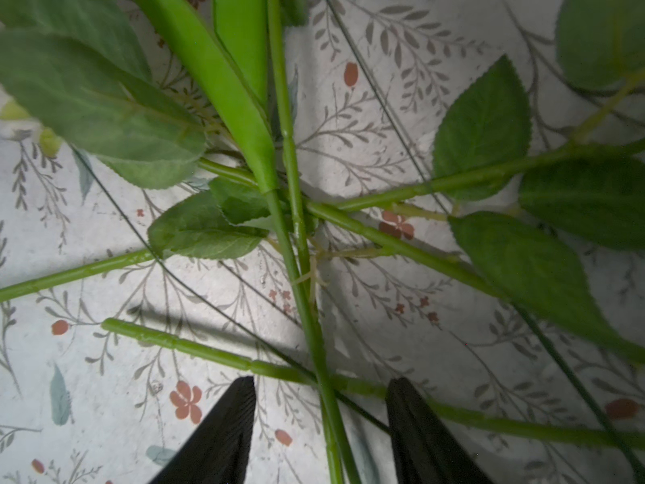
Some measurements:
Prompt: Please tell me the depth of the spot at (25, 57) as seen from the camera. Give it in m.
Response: 0.071 metres

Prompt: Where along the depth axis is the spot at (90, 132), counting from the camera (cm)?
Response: 8.1 centimetres

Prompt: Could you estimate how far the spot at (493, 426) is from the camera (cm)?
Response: 10.6 centimetres

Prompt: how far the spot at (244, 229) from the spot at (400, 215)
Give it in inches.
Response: 2.5 inches

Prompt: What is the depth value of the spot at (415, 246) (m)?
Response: 0.109 metres

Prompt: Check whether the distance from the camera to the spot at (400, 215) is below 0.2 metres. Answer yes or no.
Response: yes

